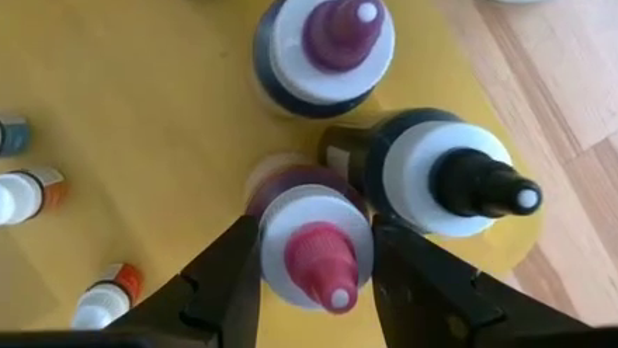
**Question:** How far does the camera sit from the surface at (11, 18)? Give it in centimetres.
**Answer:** 17.2

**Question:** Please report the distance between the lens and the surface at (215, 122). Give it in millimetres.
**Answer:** 191

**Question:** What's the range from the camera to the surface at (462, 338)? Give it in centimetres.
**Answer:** 6.4

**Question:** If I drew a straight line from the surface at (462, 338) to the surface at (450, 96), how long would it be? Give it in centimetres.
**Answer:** 15.7

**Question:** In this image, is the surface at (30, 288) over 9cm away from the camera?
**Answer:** Yep

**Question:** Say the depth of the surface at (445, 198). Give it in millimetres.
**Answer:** 103

